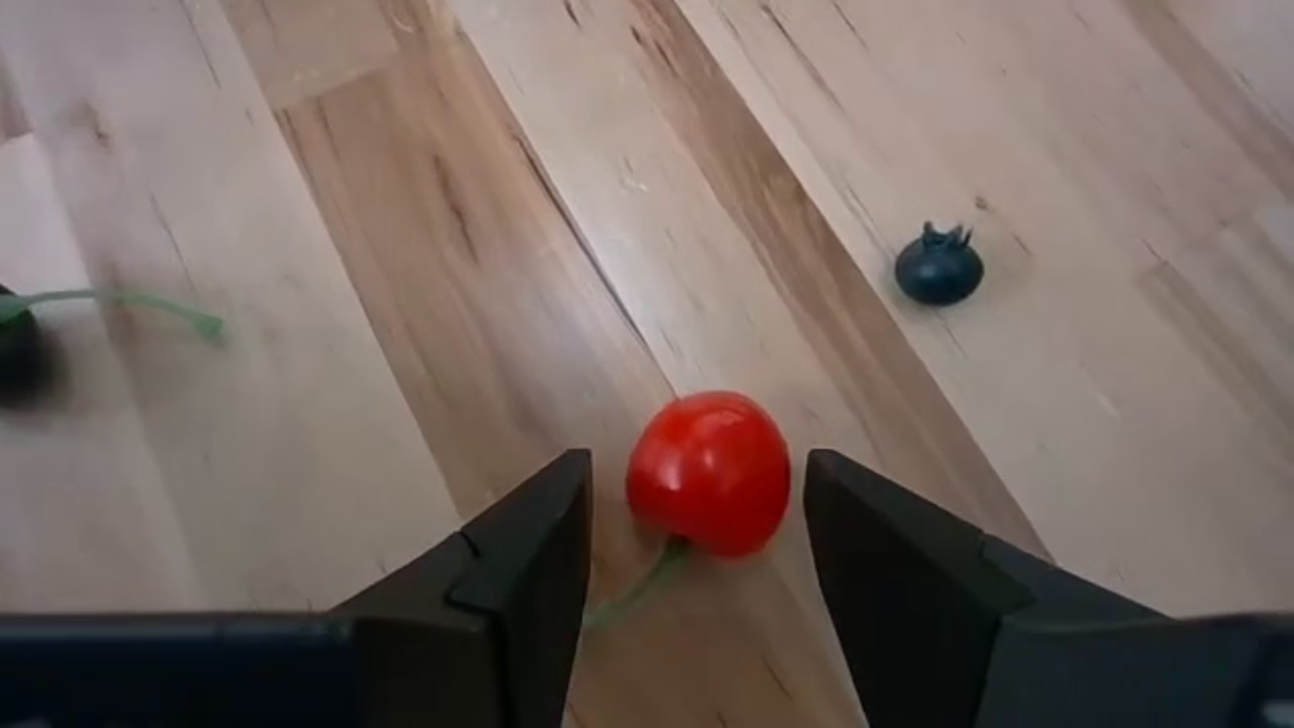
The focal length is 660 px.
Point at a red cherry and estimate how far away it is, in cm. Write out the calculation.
Position in the image: (706, 472)
Edge pixels: (639, 438), (790, 503)
Size in pixels = √((790 - 639)² + (503 - 438)²) = 164 px
Actual size ≈ 2.6 cm
Distance from the camera = focal length × actual size / size in pixels = 660 × 2.6 / 164 = 10.5 cm
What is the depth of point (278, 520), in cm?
11.3
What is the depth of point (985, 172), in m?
0.135
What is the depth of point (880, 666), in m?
0.081
